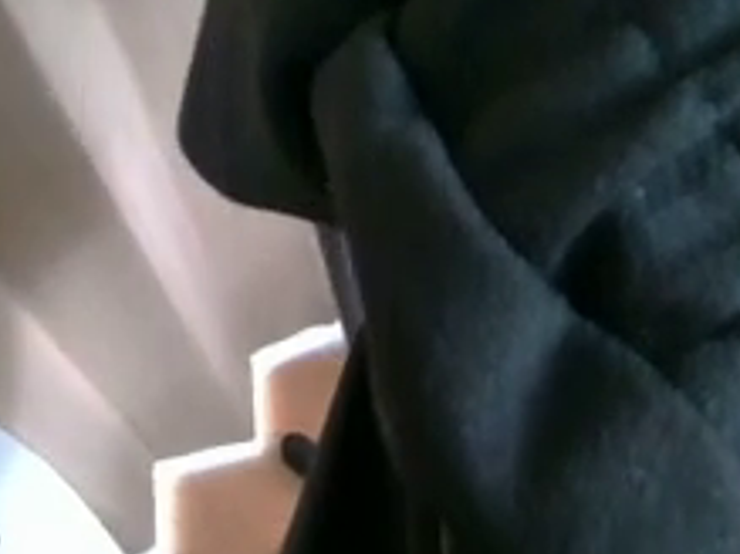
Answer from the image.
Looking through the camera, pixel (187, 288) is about 113.1 cm away.
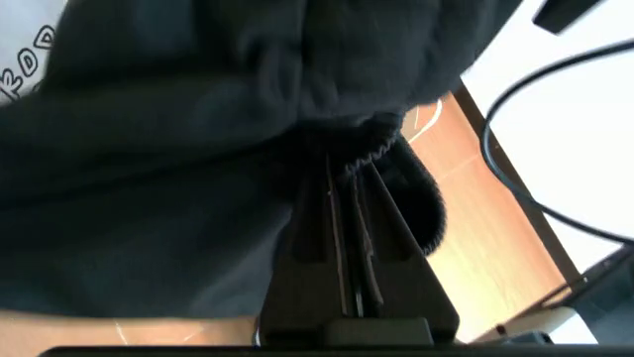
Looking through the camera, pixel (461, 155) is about 147.6 cm away.
